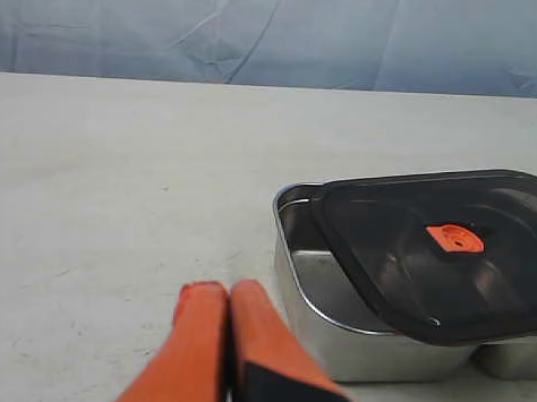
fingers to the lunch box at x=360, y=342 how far 240 mm
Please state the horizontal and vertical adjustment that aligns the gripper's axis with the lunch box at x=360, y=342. right 81 mm / down 139 mm
